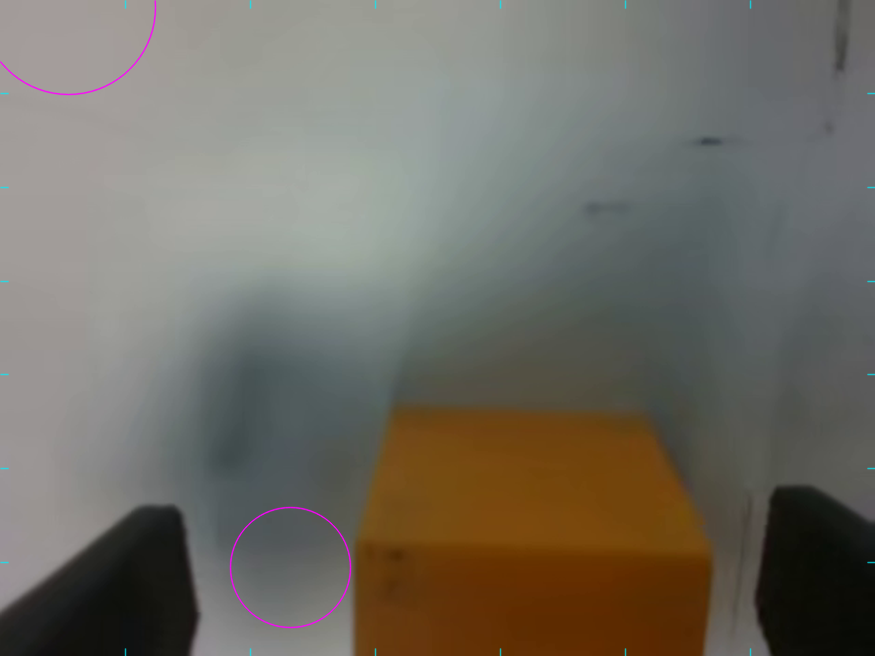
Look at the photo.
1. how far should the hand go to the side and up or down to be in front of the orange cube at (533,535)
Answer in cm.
Right by 0.8 centimeters, then up by 1.4 centimeters.
